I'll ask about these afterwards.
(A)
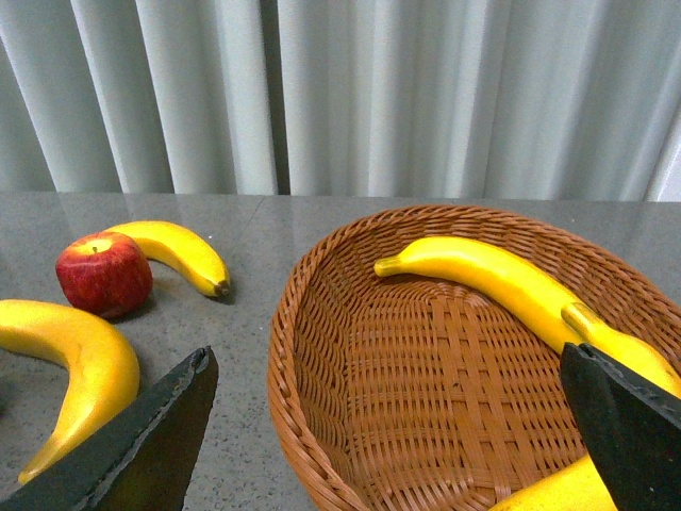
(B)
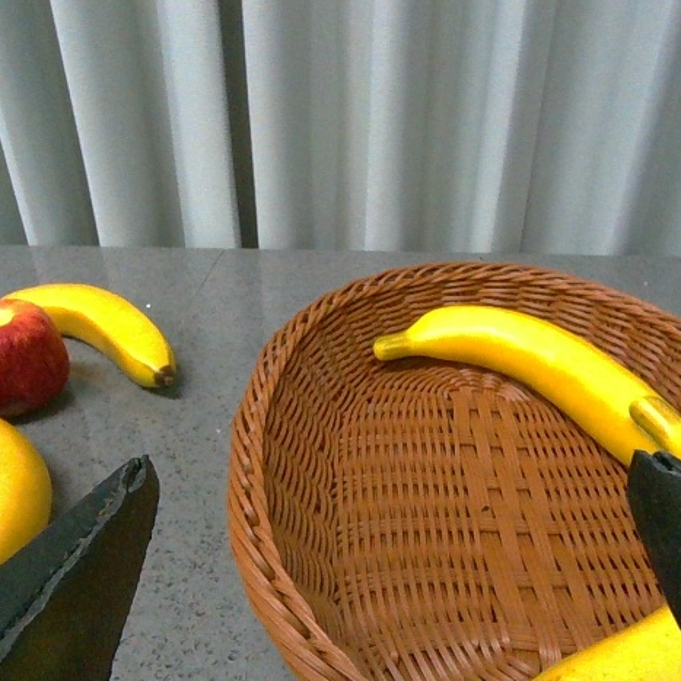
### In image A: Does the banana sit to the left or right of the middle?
left

